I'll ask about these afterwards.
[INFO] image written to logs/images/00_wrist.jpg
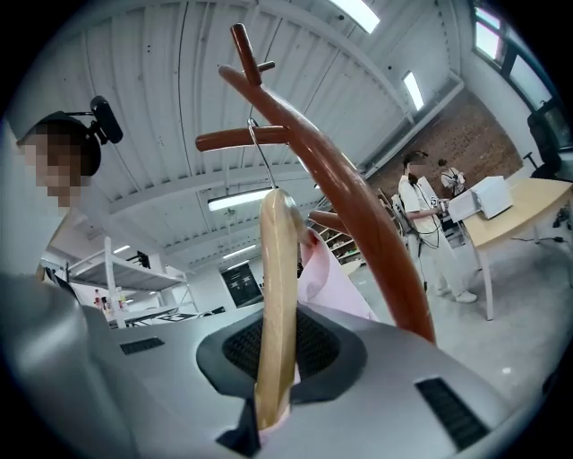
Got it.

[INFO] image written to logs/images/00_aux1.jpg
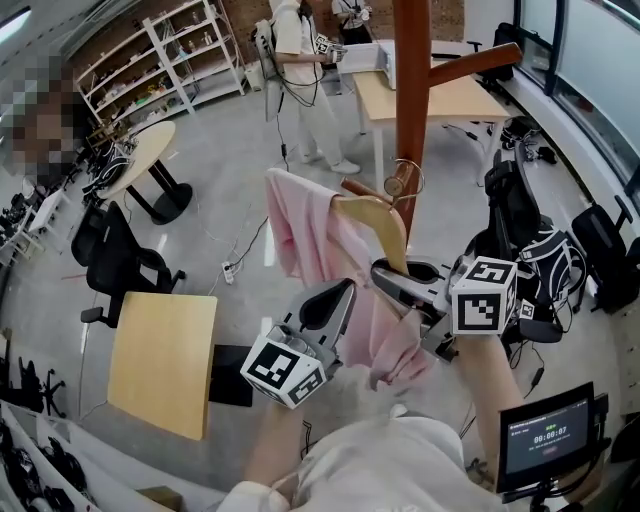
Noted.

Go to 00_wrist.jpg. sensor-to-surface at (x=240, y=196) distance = 1.9 m
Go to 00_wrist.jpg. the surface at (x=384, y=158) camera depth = 2.9 m
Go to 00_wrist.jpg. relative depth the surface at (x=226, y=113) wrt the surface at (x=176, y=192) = -0.3 m
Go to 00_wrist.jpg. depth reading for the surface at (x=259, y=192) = 2.1 m
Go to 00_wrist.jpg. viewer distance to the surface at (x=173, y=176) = 1.4 m
